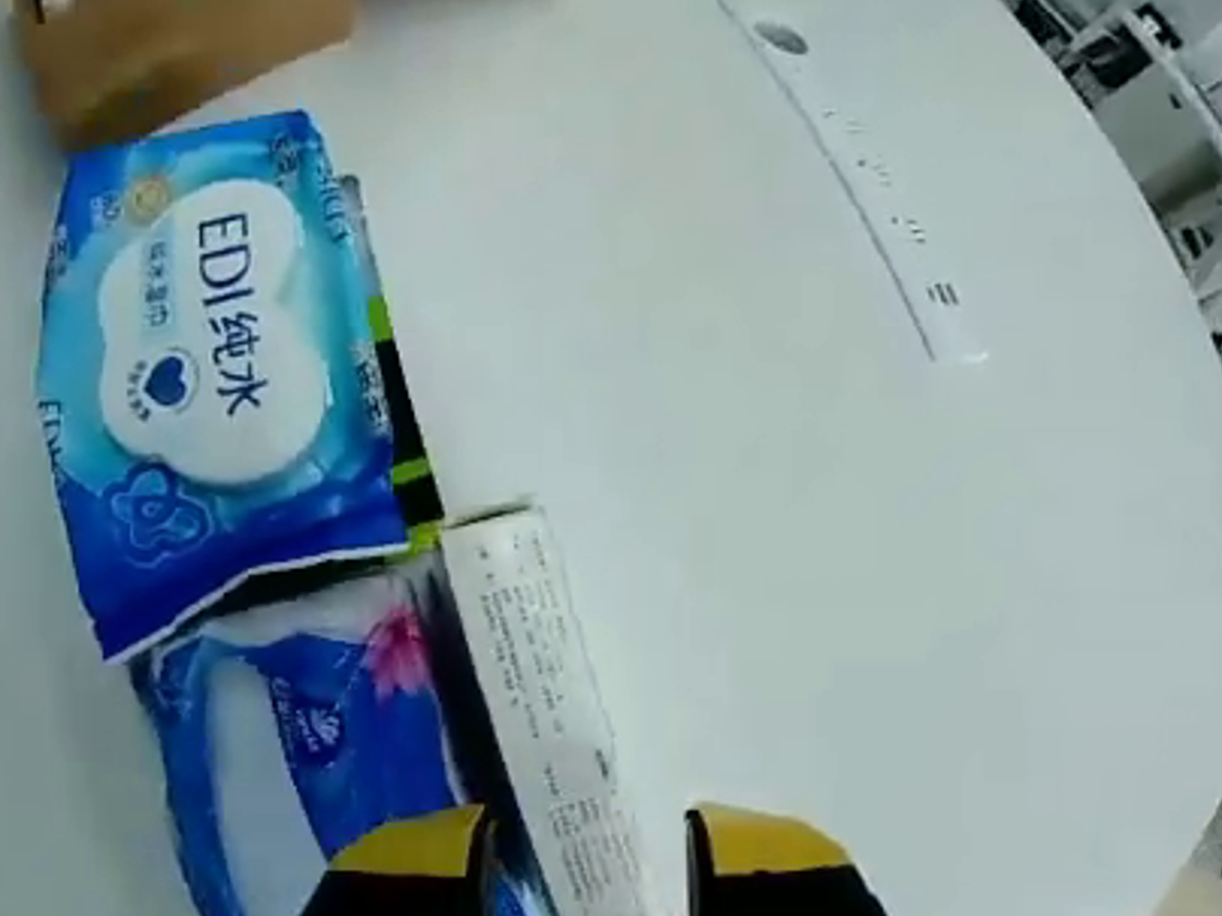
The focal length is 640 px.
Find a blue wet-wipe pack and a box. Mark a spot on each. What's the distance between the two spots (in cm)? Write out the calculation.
Blue wet-wipe pack: pixel (207, 364), depth: about 16.1 cm
Box: pixel (503, 557), depth: about 15.2 cm
Gap in the image plane: about 10.9 cm
Depth gap = 16.1 - 15.2 = 0.9 cm
Straight-line distance = sqrt(gap in the image plane^2 + depth gap^2) = sqrt(10.9^2 + 0.9^2) = 10.9 cm
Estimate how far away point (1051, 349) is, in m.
0.321
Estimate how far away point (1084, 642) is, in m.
0.284
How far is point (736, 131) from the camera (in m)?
0.283
